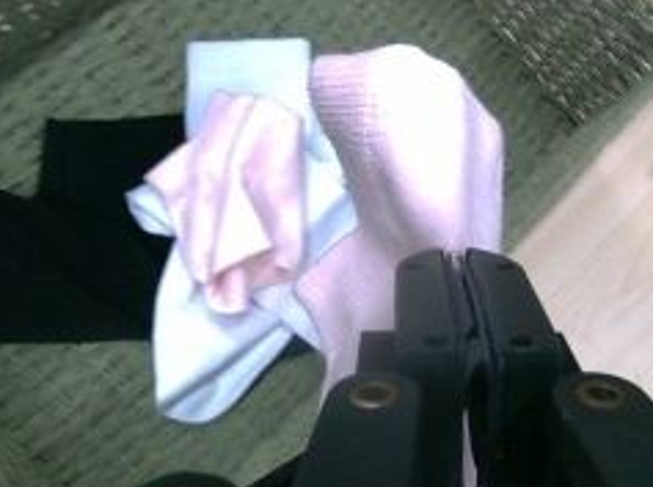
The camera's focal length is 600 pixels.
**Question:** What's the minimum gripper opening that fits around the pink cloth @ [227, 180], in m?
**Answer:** 0.068 metres

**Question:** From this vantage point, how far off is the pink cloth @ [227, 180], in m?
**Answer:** 0.290 metres

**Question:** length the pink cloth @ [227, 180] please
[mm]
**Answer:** 111 millimetres

